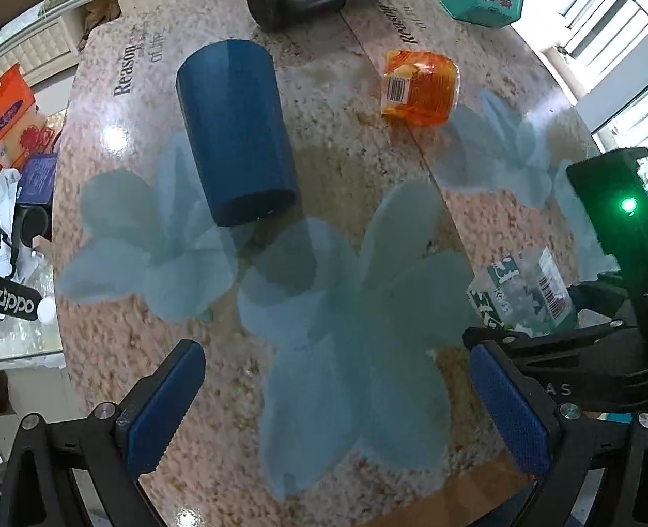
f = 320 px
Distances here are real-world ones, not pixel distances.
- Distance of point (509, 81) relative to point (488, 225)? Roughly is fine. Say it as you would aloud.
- Twenty-three centimetres.
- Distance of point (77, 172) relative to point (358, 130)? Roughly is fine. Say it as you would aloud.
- Twenty-five centimetres.
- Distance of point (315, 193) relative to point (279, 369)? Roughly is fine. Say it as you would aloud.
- Thirteen centimetres.
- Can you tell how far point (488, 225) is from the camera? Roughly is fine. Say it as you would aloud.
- Twenty-four centimetres.
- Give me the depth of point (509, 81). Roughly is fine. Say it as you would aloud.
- Thirty centimetres.
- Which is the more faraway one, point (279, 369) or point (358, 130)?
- Point (358, 130).
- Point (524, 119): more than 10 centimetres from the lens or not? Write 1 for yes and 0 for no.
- 1
